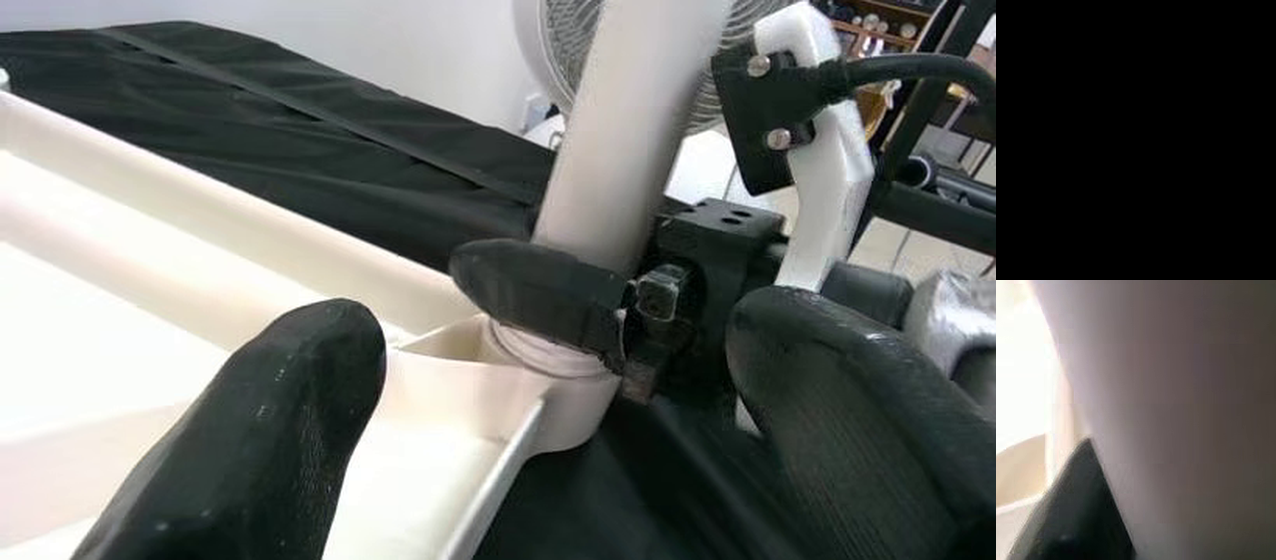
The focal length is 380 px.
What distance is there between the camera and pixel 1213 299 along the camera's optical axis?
4.1 cm

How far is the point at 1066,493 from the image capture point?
0.06 meters

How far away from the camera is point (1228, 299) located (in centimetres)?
4.0

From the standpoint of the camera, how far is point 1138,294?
0.04 m

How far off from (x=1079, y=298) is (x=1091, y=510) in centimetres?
3.2

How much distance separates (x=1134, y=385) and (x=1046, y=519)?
2.6 cm

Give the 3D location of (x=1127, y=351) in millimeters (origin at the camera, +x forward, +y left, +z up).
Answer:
(48, 1, 9)

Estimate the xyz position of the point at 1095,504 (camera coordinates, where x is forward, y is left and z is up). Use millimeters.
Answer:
(62, 6, -13)

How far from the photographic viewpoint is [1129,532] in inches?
2.58

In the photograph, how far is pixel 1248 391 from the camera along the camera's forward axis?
0.152 ft

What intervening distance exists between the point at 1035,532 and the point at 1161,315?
0.04m

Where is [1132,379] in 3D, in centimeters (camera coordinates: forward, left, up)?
(5.1, 0.0, 0.5)

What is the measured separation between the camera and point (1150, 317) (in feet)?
0.14

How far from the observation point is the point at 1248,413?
4.8 cm

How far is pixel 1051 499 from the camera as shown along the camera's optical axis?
0.07 m
